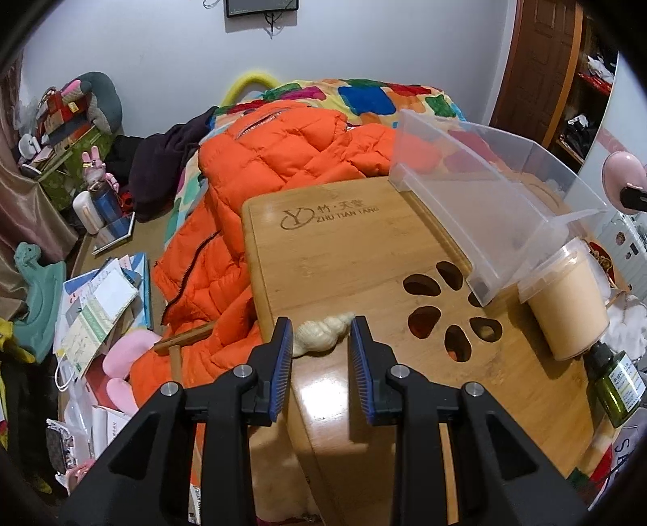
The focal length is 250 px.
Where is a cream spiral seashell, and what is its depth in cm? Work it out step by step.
Position in the image: (319, 336)
Endpoints: (321, 320), (327, 351)
Apparent span = √((327 - 321)² + (351 - 320)²) = 32 px
Physical span ≈ 1.7 cm
Distance = focal length · physical span / apparent span = 250 · 1.7 / 32 = 13.3 cm
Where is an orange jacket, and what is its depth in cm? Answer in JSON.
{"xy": [282, 161], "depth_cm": 28.7}
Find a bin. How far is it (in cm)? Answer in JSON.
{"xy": [485, 178], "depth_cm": 12.5}
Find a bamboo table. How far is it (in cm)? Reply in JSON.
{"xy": [344, 251], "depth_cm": 17.9}
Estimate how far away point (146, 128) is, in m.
1.13
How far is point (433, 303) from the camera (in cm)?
15.0
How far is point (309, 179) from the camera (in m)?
0.28
